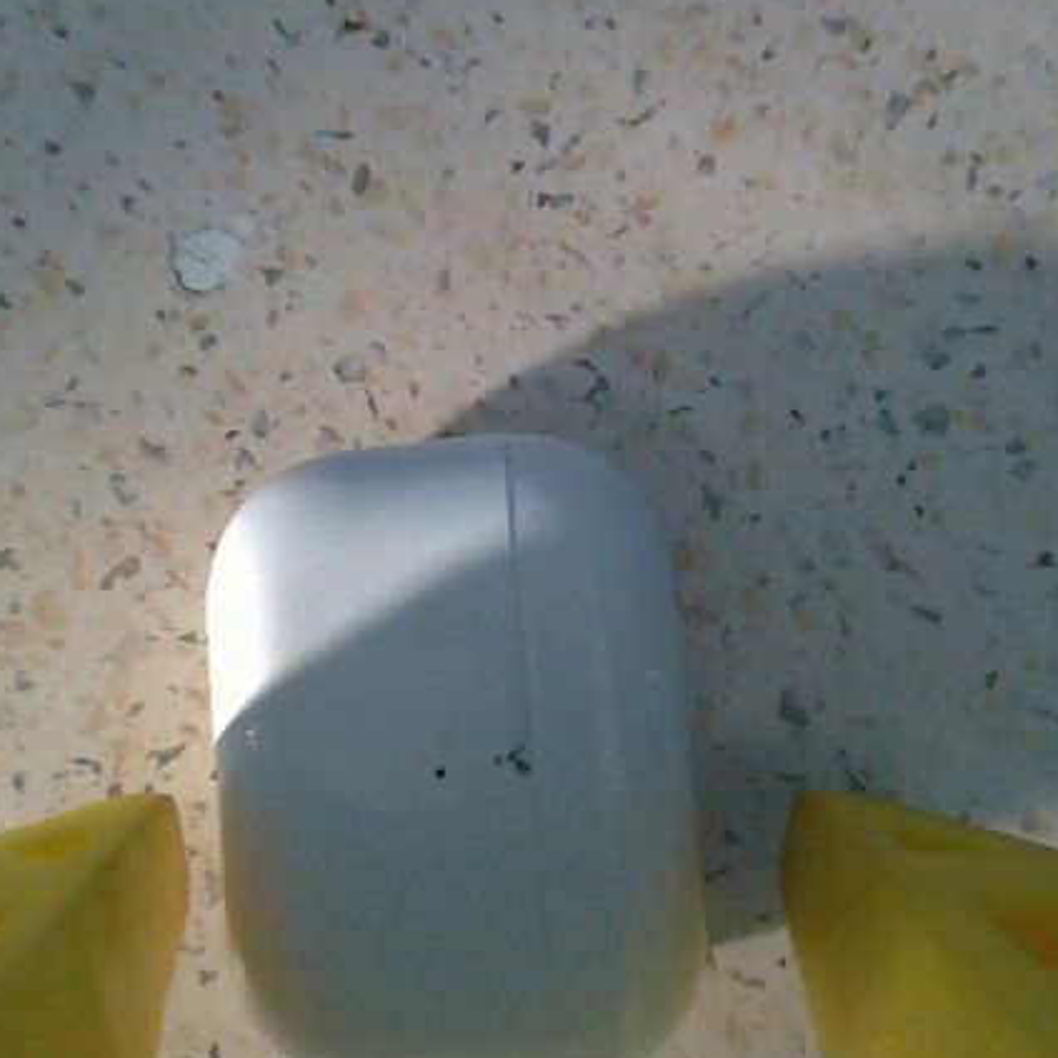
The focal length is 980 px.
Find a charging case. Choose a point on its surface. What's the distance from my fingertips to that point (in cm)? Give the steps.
Where the fingertips would meet: at (483, 844), depth ≈ 9.3 cm
Charging case: at (451, 709), depth ≈ 8.4 cm
Ahead = object depth - fingertip depth = 8.4 - 9.3 = -0.9 cm
Right of the fingertips ≈ -0.3 cm
Down from the fingertips ≈ -1.5 cm
Distance = √(ahead² + right² + down²) = √((-0.9)² + (-0.3)² + (-1.5)²) = 1.8 cm
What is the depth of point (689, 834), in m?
0.089
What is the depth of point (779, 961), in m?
0.101
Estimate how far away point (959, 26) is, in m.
0.111
